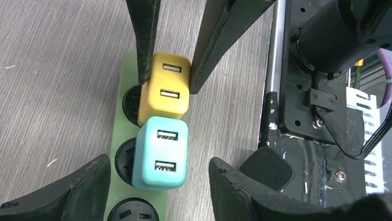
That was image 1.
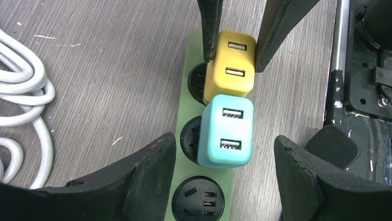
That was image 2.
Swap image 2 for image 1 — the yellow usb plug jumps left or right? left
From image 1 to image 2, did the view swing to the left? yes
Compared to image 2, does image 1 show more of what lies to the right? yes
